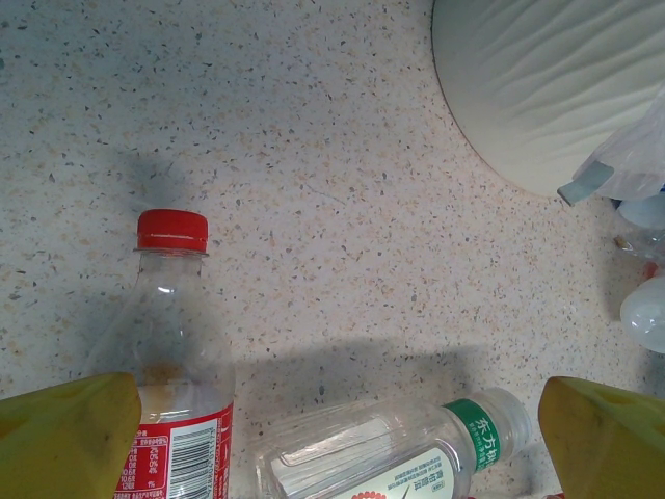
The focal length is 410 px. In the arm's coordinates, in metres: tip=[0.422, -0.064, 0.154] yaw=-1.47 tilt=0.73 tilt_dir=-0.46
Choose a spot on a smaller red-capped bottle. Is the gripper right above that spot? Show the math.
Smaller red-capped bottle: pixel (164, 338)
Where the gripper would land: (227, 341)
Gap right in the image: about -0.035 m
Gap up in the image: about 0.007 m
Image right, in the arm's axes = (cos(yaw), sin(yaw)) = (cos(-1.47), sin(-1.47)) = (0.101, -0.995)
Image up, in the arm's axes = (-sin(yaw), cos(yaw)) = (0.995, 0.101)
Move = gap right * image right + gap up * image up = -0.035 * (0.101, -0.995) + 0.007 * (0.995, 0.101) = (0.003, 0.036) m
New position = tip + move = (0.422, -0.064) + (0.003, 0.036) = (0.425, -0.028) m
Distance to move = sqrt(0.003^2 + 0.036^2) = 0.036 m
Lined up (within 0.02 m)? 0.036 >= 0.02, so no
